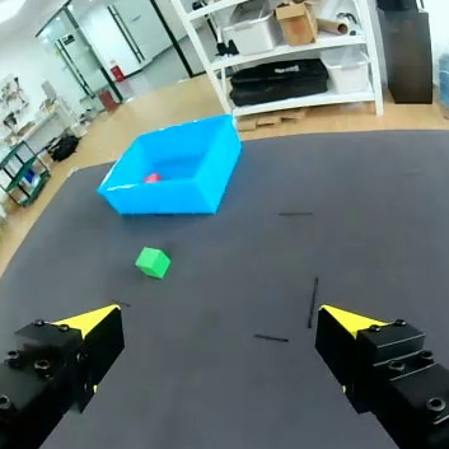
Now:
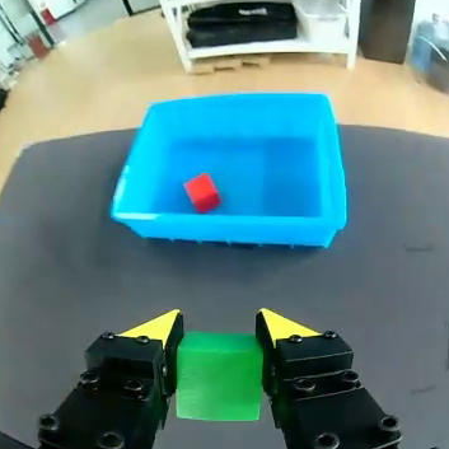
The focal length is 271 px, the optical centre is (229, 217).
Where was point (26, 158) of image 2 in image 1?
[71, 180]
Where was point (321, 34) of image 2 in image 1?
[347, 84]
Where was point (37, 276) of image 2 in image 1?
[61, 242]
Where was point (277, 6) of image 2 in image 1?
[309, 63]
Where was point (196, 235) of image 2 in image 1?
[143, 208]
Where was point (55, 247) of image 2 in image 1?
[77, 225]
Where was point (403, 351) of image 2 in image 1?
[258, 294]
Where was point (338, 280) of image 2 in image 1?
[219, 236]
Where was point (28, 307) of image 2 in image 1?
[50, 260]
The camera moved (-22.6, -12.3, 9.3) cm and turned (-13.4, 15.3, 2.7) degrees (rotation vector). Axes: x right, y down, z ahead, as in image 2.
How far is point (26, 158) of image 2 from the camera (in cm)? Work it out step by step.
Same point in image 1: (71, 180)
Lens distortion: too large to triangulate
Depth by eye ≈ 45.9 cm
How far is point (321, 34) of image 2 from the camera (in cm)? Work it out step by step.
Same point in image 1: (347, 84)
Lens distortion: too large to triangulate
Depth by eye ≈ 129.9 cm
